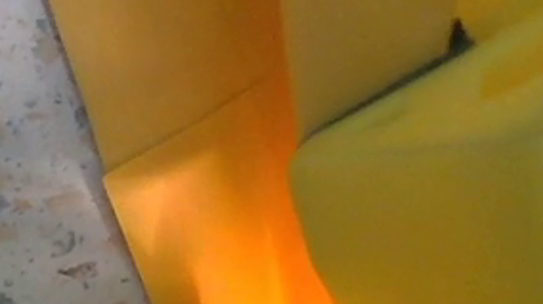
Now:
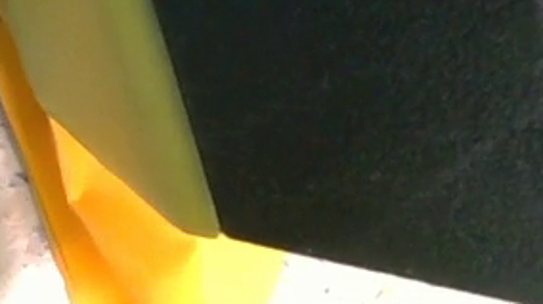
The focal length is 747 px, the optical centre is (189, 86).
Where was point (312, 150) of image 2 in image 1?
moved
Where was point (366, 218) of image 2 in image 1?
moved
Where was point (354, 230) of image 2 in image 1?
moved
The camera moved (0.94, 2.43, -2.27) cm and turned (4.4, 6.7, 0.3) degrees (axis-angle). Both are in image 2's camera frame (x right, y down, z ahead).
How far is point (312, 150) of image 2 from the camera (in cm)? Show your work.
In image 1: it moved, so can't triangulate
Estimated depth ≈ 6.3 cm
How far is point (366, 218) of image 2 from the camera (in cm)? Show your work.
In image 1: it moved, so can't triangulate
Estimated depth ≈ 6.3 cm
